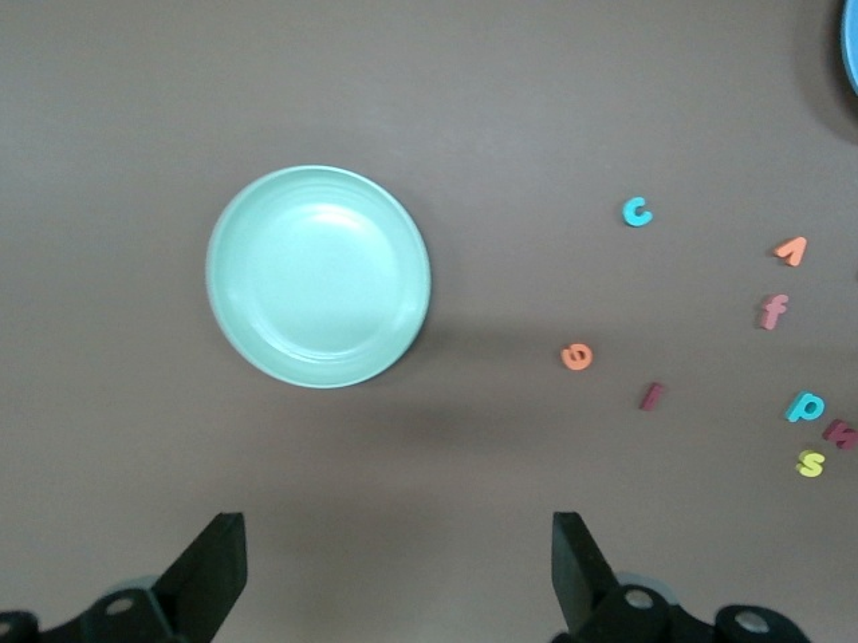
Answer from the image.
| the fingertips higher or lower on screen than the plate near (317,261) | Lower |
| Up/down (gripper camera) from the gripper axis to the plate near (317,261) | Up |
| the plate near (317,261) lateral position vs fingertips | Left by 9.7 centimeters |
